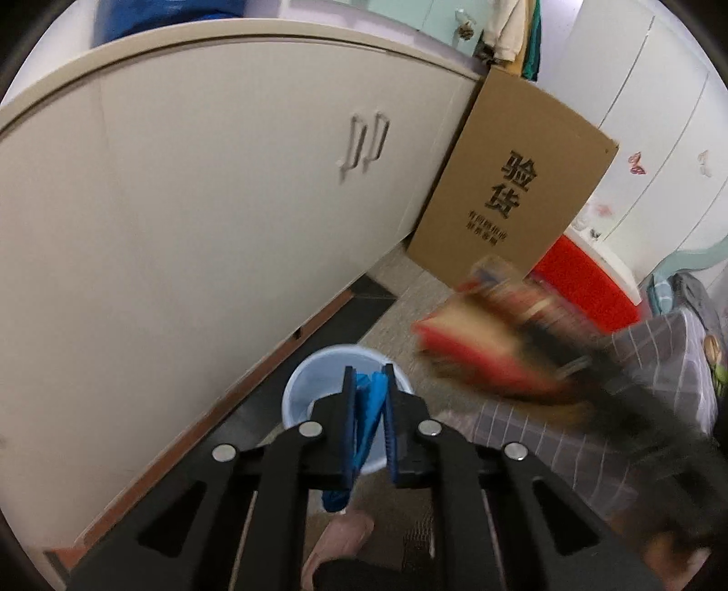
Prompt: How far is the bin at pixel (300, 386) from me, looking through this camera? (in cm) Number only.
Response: 54.3

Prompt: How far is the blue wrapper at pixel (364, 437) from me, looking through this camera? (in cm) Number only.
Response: 9.3

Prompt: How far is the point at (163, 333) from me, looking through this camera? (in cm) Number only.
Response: 31.5

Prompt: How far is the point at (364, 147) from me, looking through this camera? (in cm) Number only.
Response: 45.2

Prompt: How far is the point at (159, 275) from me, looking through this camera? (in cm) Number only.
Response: 26.1

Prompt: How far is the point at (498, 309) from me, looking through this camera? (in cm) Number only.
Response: 13.8

